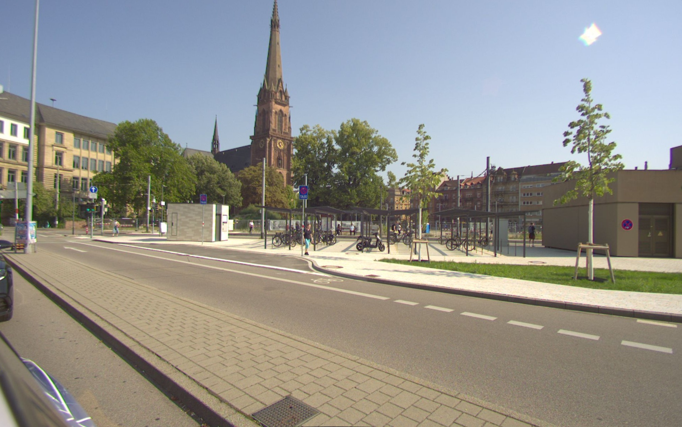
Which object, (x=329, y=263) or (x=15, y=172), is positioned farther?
(x=15, y=172)

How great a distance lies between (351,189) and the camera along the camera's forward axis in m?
64.6

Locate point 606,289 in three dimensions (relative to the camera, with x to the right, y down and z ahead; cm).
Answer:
(680, 187, 891)

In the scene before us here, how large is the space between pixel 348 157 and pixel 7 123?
61.4 meters

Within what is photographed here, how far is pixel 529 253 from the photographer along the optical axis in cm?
2166

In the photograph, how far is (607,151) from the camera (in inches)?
398

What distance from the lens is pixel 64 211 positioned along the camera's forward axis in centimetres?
6022

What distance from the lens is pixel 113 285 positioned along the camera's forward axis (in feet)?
24.4

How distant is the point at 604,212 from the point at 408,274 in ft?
51.5

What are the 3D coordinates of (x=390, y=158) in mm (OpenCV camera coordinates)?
(9964, -9561, 64929)

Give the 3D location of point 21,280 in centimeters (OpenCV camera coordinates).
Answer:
(-785, 164, 886)

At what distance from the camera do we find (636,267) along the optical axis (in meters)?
15.6

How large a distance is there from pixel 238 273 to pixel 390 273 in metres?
4.58

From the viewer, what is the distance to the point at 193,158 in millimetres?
77714

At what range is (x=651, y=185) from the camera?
18.6 meters

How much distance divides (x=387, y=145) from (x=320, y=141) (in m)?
13.4

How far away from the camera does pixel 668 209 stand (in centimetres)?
1878

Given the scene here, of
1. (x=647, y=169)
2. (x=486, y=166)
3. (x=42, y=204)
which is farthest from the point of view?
(x=42, y=204)

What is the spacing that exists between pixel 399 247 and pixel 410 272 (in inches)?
576

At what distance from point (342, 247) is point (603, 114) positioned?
17.1m

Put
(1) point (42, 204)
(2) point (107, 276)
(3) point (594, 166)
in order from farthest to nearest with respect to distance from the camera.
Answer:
(1) point (42, 204) > (3) point (594, 166) > (2) point (107, 276)

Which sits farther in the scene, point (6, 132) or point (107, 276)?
point (6, 132)

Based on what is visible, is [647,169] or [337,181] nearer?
[647,169]
